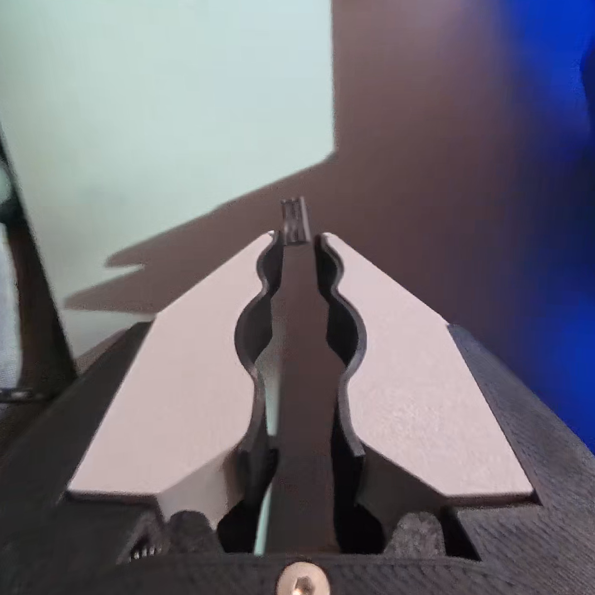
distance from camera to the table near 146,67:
22.5 centimetres
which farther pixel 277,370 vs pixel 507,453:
pixel 277,370
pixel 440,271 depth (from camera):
16.9 centimetres
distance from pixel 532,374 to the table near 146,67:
22.5 centimetres
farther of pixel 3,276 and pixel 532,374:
pixel 3,276
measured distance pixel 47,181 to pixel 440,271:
17.9 centimetres
